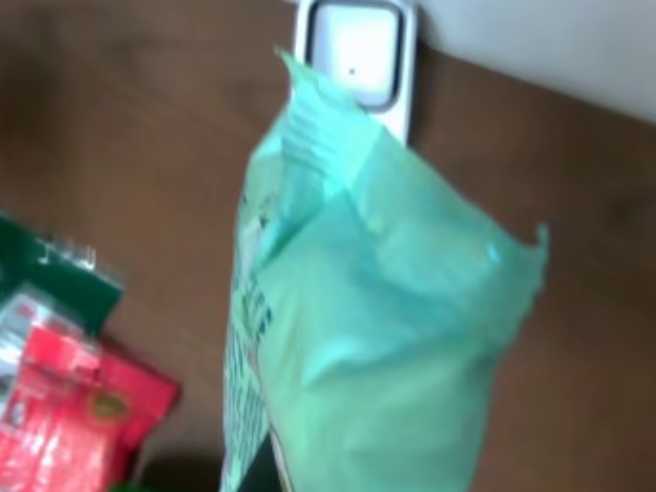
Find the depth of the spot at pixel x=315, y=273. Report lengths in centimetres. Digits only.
8.2
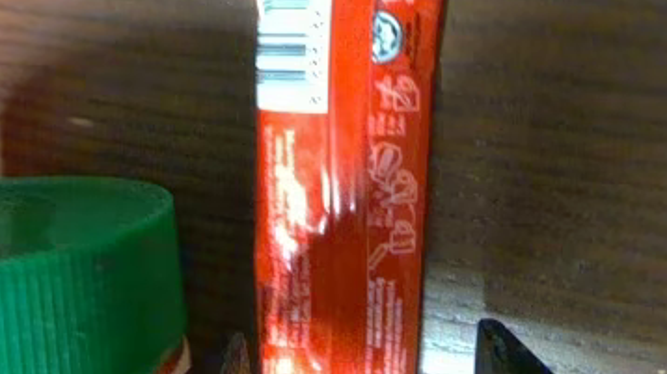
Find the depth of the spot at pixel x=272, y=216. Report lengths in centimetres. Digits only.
10.5
